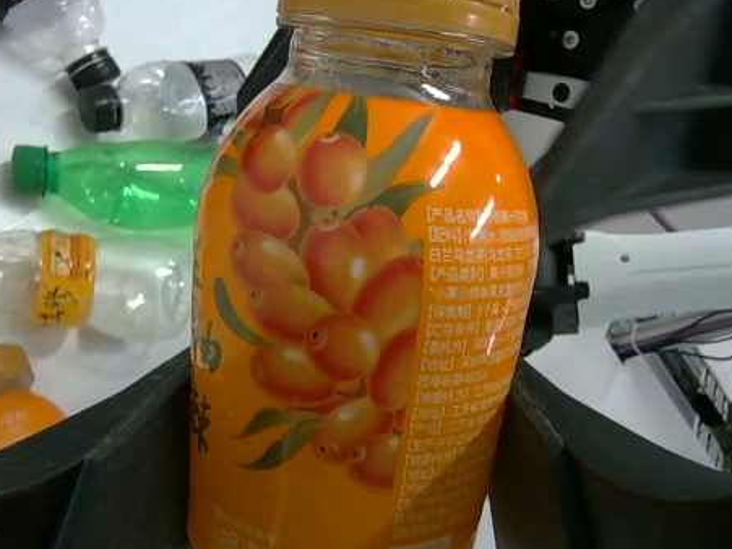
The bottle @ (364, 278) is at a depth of 90 millimetres.
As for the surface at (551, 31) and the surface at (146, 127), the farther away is the surface at (146, 127).
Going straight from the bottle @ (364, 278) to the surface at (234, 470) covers 39 millimetres.
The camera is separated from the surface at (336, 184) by 90 millimetres.
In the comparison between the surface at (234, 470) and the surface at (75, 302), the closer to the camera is the surface at (234, 470).
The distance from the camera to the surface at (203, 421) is 106 millimetres.
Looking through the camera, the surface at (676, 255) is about 452 millimetres away.
